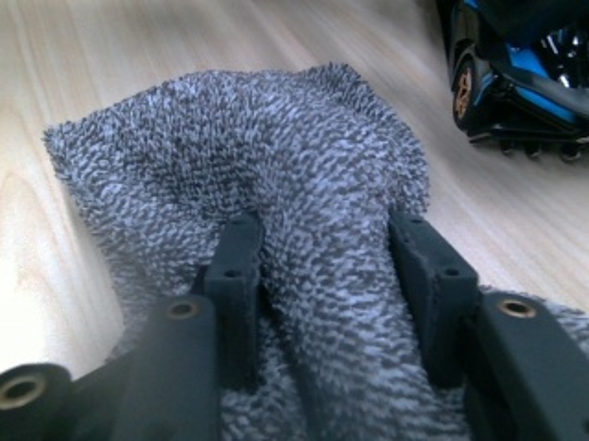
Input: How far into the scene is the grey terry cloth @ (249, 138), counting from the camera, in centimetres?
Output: 10.1cm
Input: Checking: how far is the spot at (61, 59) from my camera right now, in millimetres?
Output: 192mm
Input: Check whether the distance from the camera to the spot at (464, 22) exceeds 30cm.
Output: no
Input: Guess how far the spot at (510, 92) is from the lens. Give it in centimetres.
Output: 12.2cm
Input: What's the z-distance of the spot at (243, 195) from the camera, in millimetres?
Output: 99mm
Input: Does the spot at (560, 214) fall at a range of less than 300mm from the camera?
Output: yes
